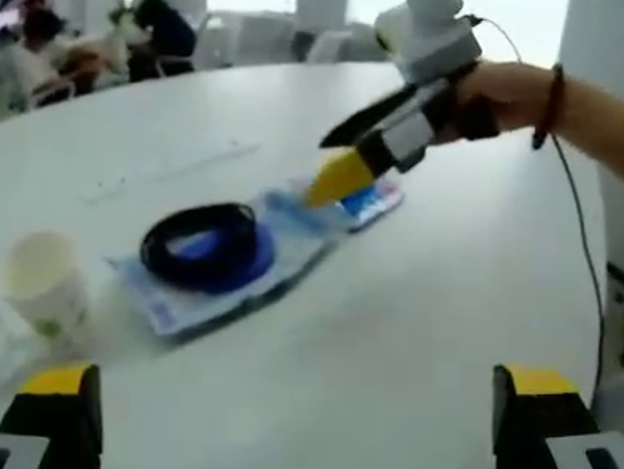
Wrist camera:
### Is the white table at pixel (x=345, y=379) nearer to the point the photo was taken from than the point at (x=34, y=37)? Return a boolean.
true

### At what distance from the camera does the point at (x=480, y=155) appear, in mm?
662 millimetres

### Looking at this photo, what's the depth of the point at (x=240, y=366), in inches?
9.0 inches

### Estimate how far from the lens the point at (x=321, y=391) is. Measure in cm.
22.2 centimetres

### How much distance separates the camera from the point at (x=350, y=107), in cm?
77.6 centimetres

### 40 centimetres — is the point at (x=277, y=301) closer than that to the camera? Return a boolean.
true

